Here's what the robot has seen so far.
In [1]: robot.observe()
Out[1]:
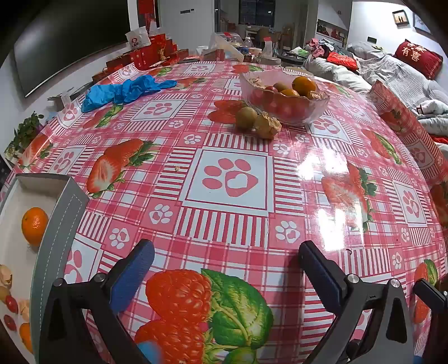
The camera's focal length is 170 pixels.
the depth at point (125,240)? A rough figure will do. 11 centimeters.
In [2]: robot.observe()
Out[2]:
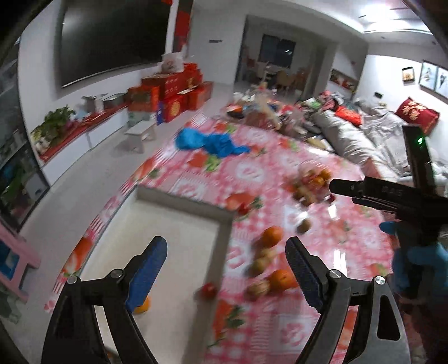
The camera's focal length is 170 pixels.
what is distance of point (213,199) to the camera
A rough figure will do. 37 centimeters.
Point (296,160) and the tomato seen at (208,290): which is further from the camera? Point (296,160).
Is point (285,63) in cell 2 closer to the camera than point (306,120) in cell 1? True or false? False.
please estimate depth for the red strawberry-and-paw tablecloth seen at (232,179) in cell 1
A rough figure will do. 15 centimeters.
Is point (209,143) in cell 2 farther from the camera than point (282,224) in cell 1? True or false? True.
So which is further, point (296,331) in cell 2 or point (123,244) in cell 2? Point (123,244) in cell 2.
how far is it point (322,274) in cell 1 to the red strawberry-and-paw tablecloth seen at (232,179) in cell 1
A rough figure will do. 10 centimeters.
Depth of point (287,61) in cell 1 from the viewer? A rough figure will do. 49 centimeters.
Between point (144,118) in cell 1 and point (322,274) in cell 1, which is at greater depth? Point (144,118) in cell 1.
